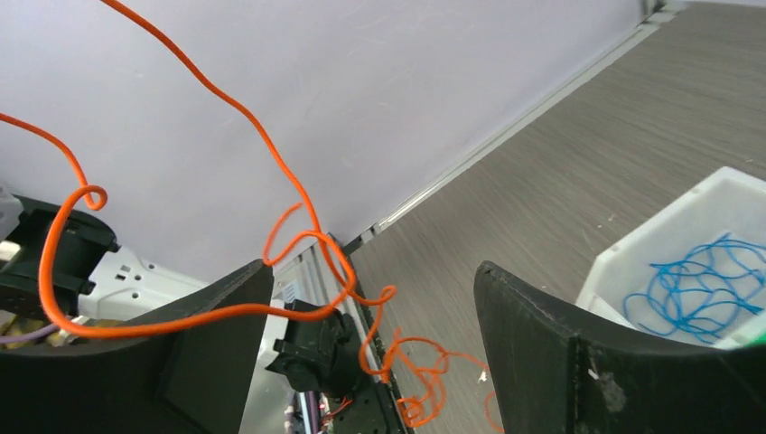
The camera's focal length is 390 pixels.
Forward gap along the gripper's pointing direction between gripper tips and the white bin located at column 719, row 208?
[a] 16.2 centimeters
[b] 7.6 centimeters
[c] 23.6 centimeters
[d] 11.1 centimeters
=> [a]
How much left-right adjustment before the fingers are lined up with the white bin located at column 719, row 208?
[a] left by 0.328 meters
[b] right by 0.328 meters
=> [b]
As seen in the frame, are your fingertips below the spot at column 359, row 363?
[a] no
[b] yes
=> [a]
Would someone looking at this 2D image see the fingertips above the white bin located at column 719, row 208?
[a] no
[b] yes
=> [a]
